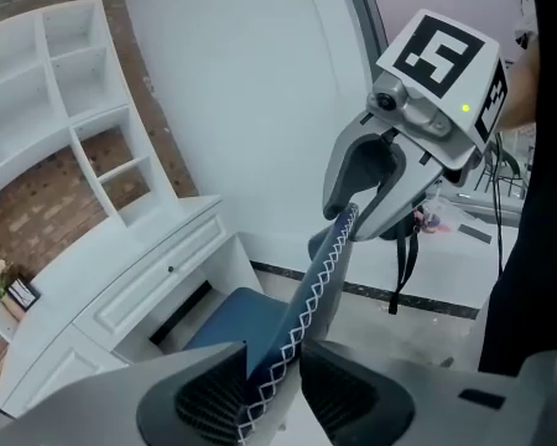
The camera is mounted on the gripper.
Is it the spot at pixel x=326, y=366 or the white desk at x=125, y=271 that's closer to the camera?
The spot at pixel x=326, y=366
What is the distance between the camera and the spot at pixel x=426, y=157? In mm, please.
123 mm
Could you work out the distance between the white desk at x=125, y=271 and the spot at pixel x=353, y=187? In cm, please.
56.2 cm
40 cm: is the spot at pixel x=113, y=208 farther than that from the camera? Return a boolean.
True
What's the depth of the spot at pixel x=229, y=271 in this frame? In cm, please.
96.6 cm
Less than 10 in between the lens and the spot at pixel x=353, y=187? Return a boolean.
True
